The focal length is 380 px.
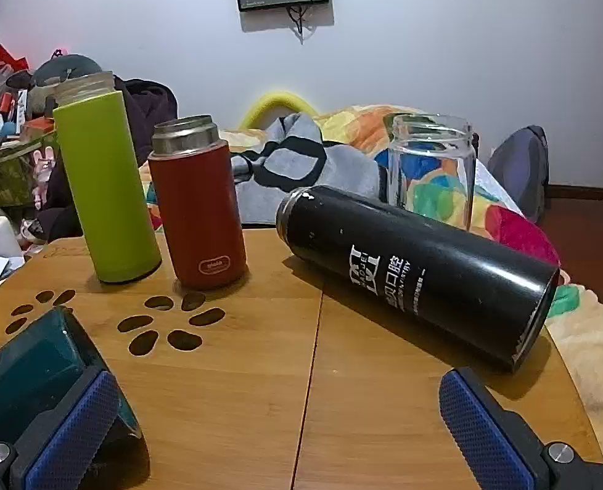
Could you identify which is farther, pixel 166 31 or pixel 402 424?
pixel 166 31

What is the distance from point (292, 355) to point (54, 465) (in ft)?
0.541

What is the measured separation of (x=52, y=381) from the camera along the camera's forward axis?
0.391 feet

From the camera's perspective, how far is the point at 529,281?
6.54 inches

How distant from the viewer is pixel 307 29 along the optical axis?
5.031ft

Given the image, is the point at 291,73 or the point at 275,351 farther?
the point at 291,73

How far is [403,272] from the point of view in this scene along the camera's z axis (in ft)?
0.697

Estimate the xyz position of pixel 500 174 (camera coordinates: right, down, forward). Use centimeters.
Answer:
(93.1, -33.4, 158.3)

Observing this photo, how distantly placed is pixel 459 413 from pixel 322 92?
1.762 metres

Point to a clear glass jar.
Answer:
[433, 171]

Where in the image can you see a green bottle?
(106, 189)

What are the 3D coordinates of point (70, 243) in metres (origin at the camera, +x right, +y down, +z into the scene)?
(-0.281, -0.005, 0.404)

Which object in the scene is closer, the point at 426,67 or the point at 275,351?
the point at 275,351

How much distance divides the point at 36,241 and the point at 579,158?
2478 millimetres

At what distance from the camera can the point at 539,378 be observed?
0.181m

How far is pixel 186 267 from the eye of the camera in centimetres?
27.9

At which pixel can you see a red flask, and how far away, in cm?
(199, 214), 26.0 cm

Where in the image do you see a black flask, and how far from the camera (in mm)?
(421, 275), 204 mm

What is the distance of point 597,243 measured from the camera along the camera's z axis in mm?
1434

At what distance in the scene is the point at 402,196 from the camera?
271 millimetres

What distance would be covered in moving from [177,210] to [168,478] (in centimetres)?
17.8

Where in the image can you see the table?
[347,411]
